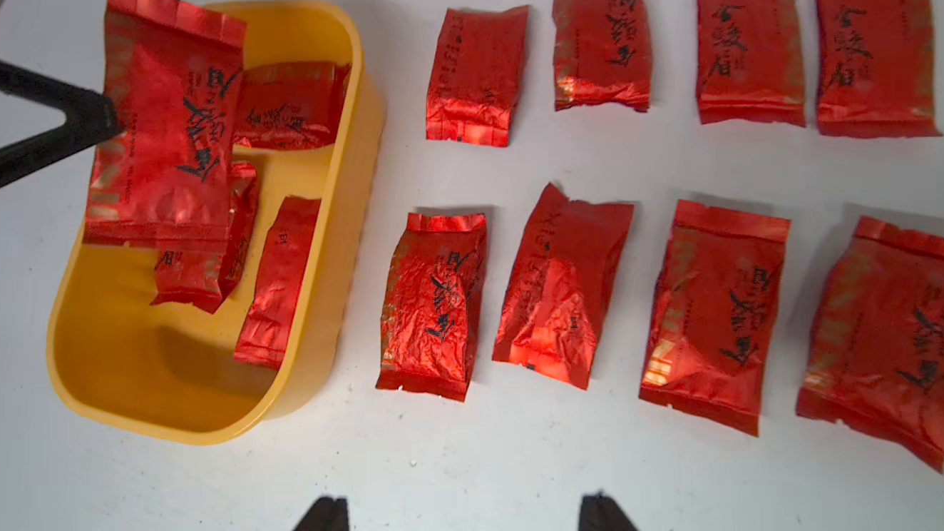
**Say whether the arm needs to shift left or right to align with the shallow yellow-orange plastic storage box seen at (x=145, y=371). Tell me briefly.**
The shallow yellow-orange plastic storage box? left.

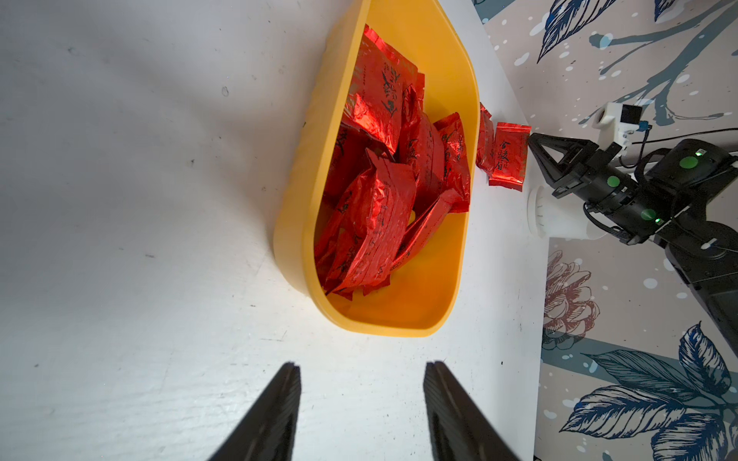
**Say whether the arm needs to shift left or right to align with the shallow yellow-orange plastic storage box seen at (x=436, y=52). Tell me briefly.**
The shallow yellow-orange plastic storage box? right.

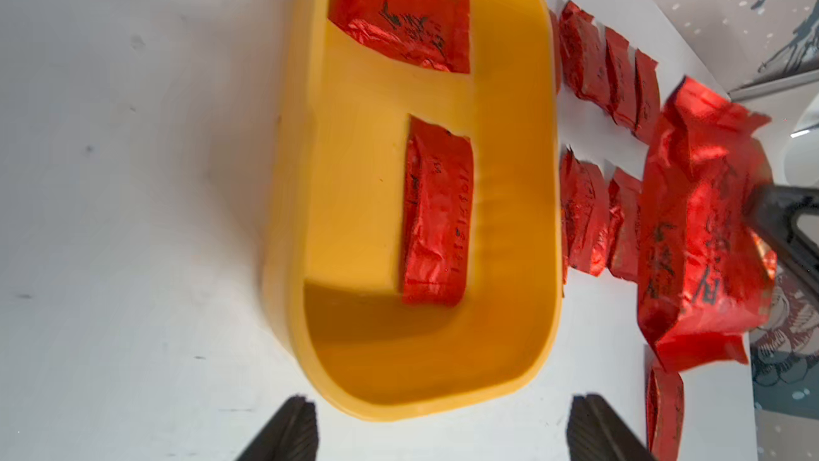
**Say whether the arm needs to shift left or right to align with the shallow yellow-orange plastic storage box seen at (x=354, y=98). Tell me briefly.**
The shallow yellow-orange plastic storage box? left.

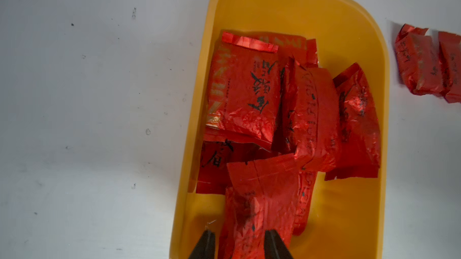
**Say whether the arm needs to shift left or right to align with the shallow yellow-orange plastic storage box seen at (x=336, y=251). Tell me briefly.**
The shallow yellow-orange plastic storage box? right.

